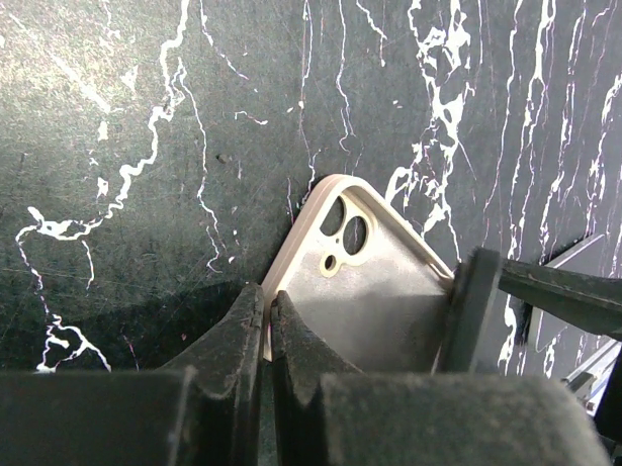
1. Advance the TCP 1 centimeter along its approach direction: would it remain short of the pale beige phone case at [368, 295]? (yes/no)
Yes.
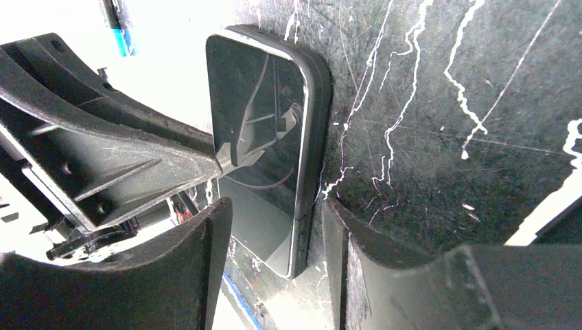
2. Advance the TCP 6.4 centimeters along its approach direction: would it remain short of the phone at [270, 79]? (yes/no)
No.
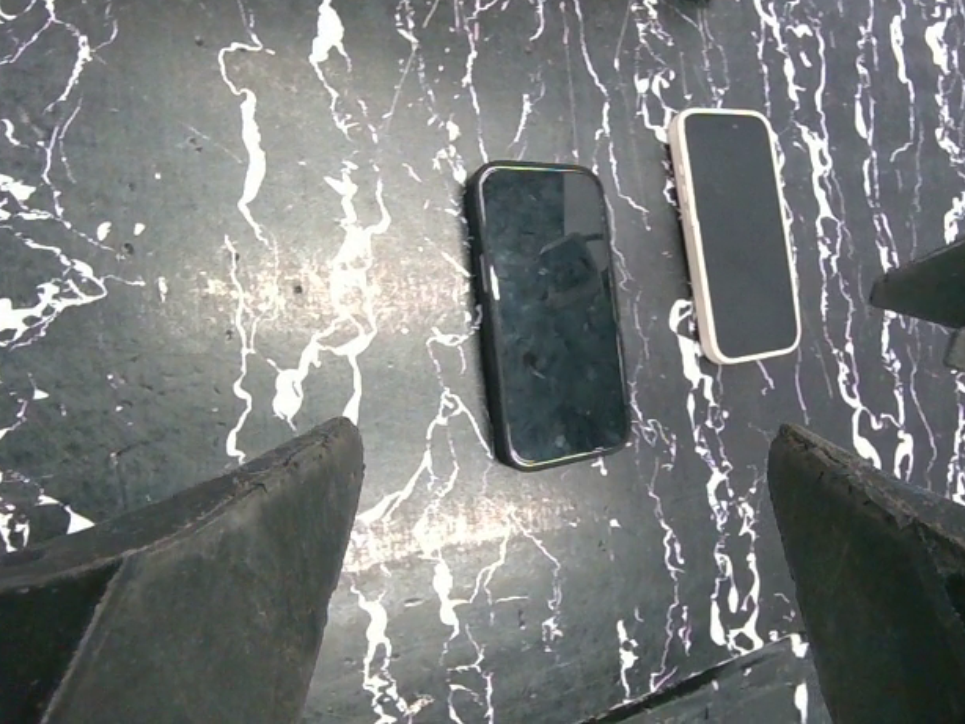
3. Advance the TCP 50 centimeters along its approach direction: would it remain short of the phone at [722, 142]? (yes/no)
No.
